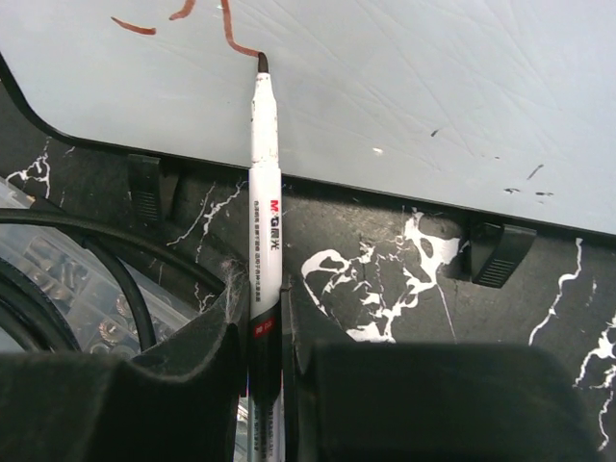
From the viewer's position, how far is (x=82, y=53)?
136mm

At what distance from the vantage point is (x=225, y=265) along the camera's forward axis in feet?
0.651

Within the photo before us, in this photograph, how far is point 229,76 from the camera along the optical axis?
0.449ft

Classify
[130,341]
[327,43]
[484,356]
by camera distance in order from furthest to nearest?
[130,341] > [327,43] > [484,356]

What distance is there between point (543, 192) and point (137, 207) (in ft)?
0.534

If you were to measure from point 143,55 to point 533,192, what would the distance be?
5.86 inches

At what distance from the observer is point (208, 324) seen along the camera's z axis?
3.72 inches

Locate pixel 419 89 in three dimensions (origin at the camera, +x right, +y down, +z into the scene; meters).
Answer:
(0.035, -0.044, 0.132)

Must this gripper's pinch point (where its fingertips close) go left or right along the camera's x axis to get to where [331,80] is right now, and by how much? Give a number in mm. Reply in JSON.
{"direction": "right", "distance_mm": 22}

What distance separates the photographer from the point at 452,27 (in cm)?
11.5

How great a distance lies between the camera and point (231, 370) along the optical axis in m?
0.088

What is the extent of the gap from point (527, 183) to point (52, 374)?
166mm

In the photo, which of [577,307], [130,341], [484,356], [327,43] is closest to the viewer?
[484,356]

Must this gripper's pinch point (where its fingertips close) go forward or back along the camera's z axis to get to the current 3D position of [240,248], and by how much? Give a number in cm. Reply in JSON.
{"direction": "forward", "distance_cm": 5.0}

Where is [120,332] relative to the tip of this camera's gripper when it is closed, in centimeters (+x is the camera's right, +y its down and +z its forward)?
(-5.5, 1.9, 0.3)

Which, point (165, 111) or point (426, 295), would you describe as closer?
point (165, 111)

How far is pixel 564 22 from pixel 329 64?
6.3 cm

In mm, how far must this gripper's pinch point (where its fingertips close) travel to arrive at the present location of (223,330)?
58

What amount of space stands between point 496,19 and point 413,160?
5.5cm

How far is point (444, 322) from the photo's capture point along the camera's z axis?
7.78 inches

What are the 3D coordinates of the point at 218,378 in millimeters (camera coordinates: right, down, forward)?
(-16, 26, 72)

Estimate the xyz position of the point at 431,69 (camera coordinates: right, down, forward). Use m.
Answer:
(0.037, -0.048, 0.127)

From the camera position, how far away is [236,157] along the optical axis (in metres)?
0.167

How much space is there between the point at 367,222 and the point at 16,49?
0.153 metres

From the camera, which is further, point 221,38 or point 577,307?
point 577,307

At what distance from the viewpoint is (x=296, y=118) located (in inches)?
5.82
